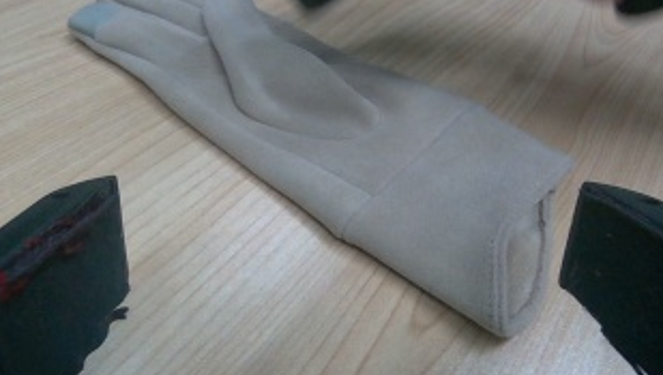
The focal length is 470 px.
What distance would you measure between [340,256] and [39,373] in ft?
0.335

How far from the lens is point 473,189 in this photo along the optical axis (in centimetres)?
17.6

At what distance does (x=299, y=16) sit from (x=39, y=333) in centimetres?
23.4

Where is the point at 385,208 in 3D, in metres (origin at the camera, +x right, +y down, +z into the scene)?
(0.018, 0.007, 0.165)

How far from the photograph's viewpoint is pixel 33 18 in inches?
9.35

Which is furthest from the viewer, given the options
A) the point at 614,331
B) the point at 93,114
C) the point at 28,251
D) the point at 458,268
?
the point at 93,114

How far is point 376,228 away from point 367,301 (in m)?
0.027

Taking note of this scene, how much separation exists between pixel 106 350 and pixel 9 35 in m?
0.189

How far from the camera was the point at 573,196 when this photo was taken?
0.183m

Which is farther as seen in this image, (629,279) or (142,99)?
(142,99)

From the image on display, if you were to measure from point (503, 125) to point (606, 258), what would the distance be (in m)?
0.129

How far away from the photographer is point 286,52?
202mm

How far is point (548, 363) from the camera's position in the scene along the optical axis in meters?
0.136

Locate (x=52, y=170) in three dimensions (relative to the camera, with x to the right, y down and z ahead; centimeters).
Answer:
(-10.4, -0.6, 16.6)

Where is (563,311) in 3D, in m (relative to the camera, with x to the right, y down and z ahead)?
(0.071, 0.038, 0.148)

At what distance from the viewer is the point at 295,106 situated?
0.195m

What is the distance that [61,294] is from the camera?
2.57 inches

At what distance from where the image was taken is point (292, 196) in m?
0.168

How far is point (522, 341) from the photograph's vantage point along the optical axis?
0.458 ft

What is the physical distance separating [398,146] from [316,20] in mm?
110

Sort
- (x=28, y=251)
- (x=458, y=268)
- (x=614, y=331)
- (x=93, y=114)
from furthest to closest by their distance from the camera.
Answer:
(x=93, y=114)
(x=458, y=268)
(x=614, y=331)
(x=28, y=251)

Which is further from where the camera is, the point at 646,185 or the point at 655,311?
the point at 646,185

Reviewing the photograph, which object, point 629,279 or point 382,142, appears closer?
point 629,279
